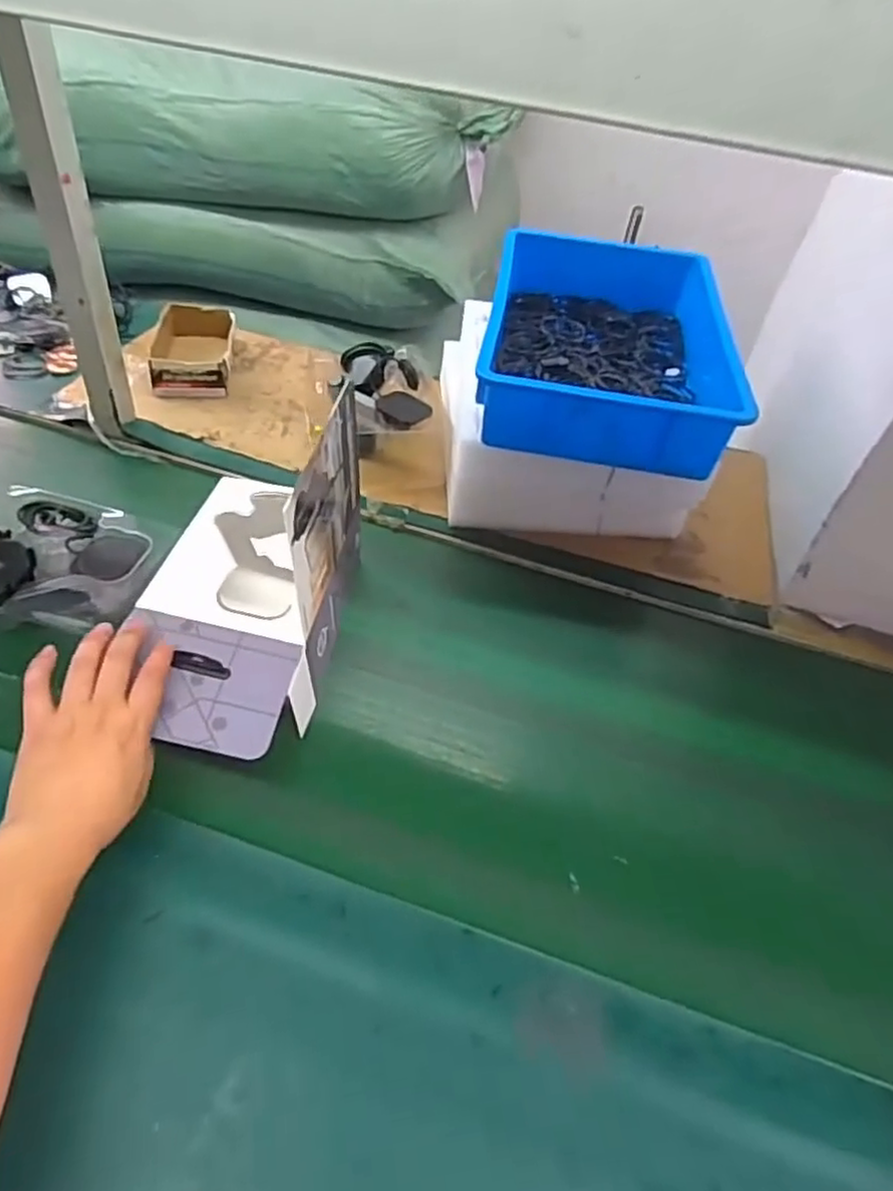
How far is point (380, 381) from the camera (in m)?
0.866
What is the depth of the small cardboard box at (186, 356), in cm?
100.9
